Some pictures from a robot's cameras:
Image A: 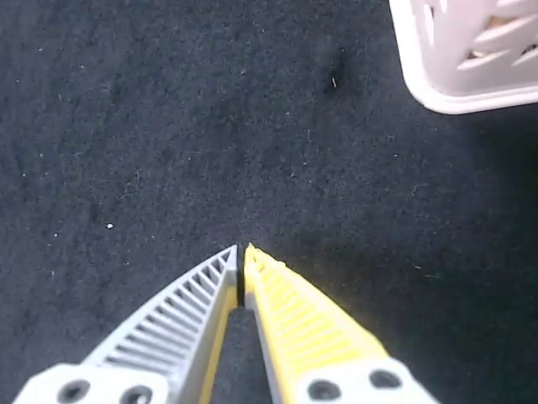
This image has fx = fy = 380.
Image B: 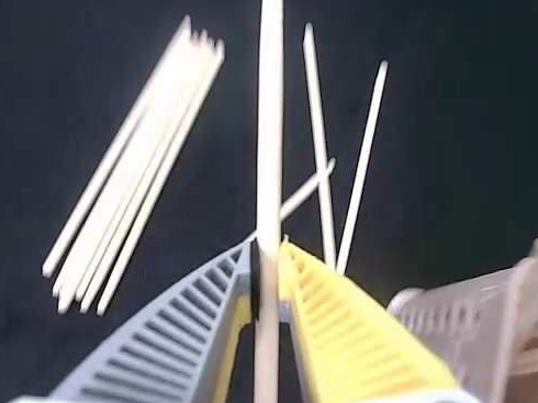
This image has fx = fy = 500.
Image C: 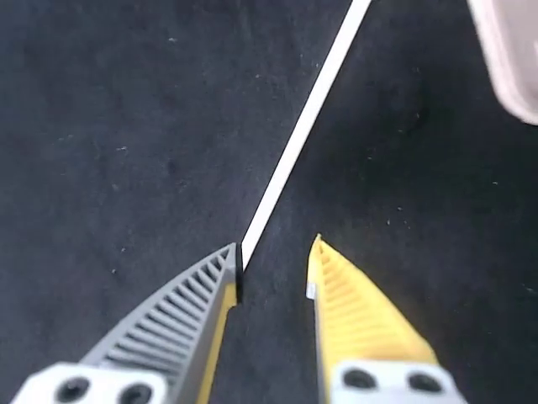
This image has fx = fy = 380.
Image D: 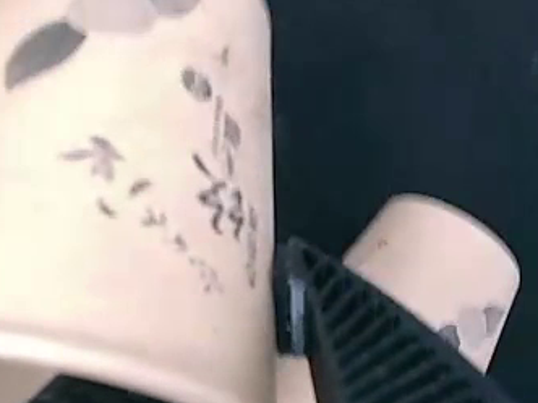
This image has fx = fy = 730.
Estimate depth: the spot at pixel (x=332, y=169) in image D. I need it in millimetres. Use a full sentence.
The depth at the spot at pixel (x=332, y=169) in image D is 271 mm.
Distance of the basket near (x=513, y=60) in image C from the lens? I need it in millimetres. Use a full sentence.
From the lens, the basket near (x=513, y=60) in image C is about 126 mm away.
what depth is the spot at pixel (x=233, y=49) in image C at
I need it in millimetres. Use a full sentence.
The spot at pixel (x=233, y=49) in image C lies at roughly 151 mm from the camera.
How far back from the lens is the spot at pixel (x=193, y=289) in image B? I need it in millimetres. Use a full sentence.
The range from the camera to the spot at pixel (x=193, y=289) in image B is 113 mm.
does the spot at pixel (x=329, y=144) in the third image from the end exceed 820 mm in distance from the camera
Nope
